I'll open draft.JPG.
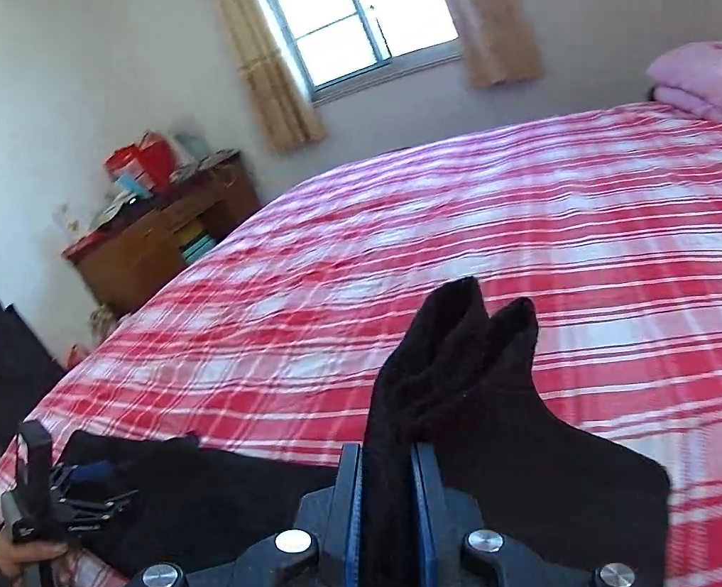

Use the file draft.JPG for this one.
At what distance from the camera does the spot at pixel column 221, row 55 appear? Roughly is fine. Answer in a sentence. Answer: Along the camera's viewing axis, the spot at pixel column 221, row 55 is 95 inches out.
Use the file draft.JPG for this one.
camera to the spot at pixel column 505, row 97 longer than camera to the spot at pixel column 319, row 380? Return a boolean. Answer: true
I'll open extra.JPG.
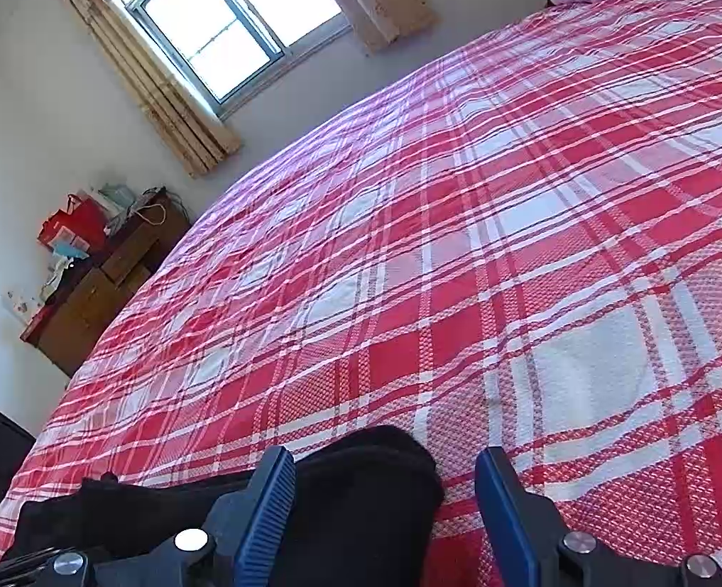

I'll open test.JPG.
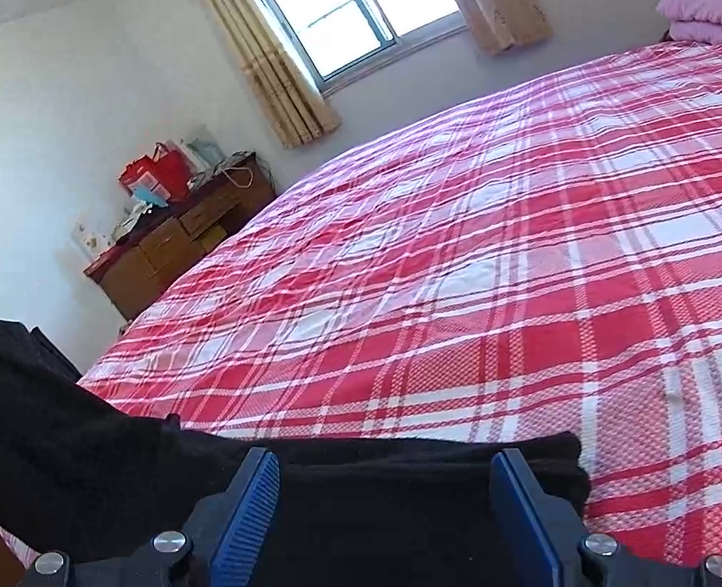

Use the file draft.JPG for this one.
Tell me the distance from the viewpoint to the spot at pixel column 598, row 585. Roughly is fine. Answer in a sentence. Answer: The range from the camera to the spot at pixel column 598, row 585 is 2 inches.
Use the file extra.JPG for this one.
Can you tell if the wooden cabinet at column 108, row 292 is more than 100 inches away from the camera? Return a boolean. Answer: false
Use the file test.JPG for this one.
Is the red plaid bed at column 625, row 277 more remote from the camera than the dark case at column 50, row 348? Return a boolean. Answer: false
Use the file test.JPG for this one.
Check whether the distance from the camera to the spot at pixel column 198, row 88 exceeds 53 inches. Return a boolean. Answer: true
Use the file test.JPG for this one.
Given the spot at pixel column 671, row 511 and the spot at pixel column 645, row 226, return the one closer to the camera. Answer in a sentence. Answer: Comparing the spot at pixel column 671, row 511 with the spot at pixel column 645, row 226, the nearer to the camera is the spot at pixel column 671, row 511.
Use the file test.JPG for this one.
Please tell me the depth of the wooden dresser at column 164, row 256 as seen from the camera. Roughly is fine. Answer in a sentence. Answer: The range from the camera to the wooden dresser at column 164, row 256 is 80 inches.
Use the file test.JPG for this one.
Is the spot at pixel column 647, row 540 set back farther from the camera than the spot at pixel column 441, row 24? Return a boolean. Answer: false
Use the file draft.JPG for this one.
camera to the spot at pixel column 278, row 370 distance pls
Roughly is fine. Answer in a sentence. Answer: The spot at pixel column 278, row 370 sits 20 inches from the camera.
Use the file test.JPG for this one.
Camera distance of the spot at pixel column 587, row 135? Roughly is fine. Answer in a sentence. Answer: Measured from the camera, the spot at pixel column 587, row 135 is 18 inches away.
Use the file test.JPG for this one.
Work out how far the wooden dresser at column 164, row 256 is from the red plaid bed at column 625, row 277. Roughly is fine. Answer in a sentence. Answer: A string stretched from the wooden dresser at column 164, row 256 to the red plaid bed at column 625, row 277 would measure 85 inches.
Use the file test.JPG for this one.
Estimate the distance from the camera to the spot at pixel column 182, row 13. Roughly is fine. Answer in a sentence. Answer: Along the camera's viewing axis, the spot at pixel column 182, row 13 is 91 inches out.
